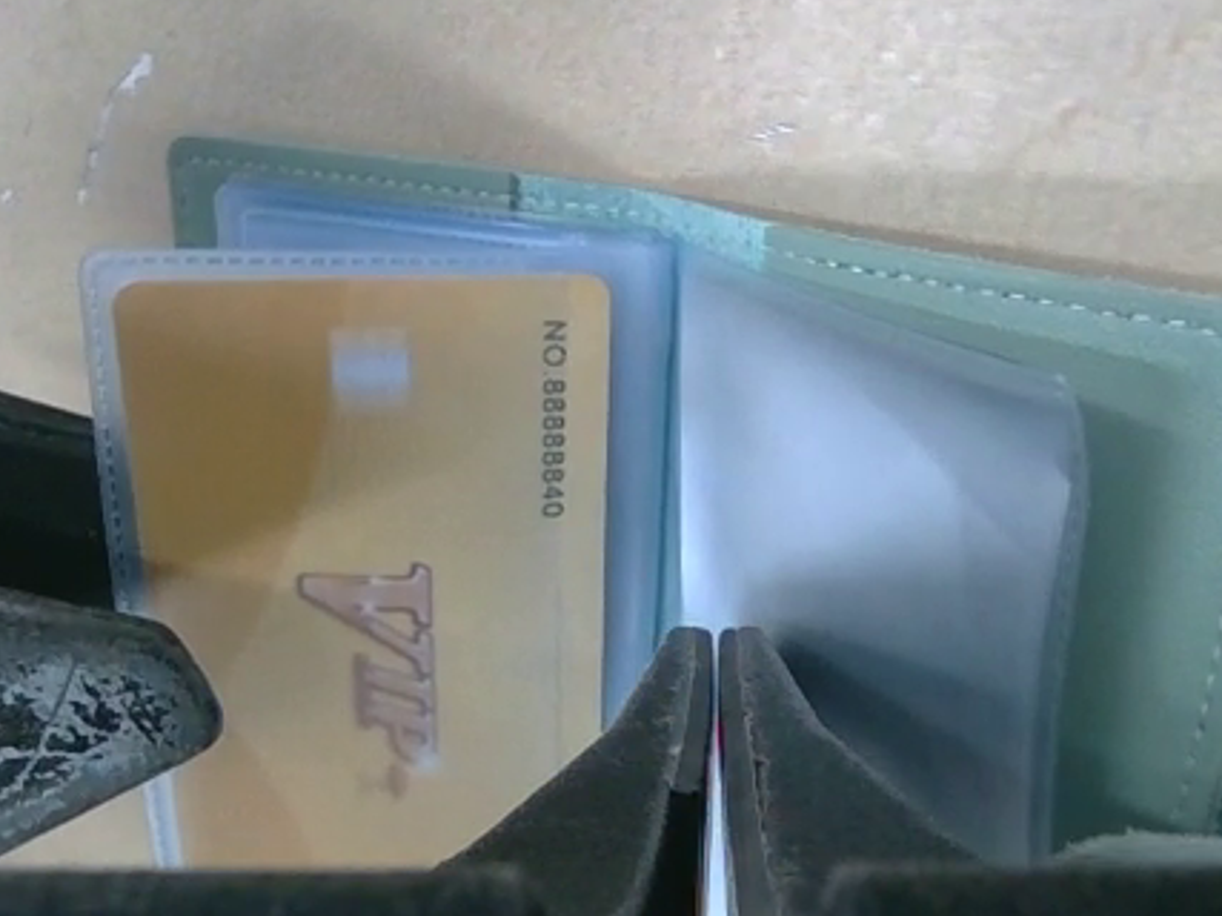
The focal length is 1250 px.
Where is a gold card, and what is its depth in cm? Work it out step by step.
Position in the image: (362, 416)
Edge pixels: (147, 569), (602, 569)
Apparent size = 602 - 147 = 455 px
Physical size ≈ 5.2 cm
Distance from the camera = focal length · physical size / apparent size = 1250 · 5.2 / 455 = 14.3 cm
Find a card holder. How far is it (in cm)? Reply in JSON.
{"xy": [1189, 367], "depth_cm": 11.7}
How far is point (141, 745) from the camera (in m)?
0.113
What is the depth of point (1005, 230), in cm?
13.6
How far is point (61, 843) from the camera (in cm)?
25.4
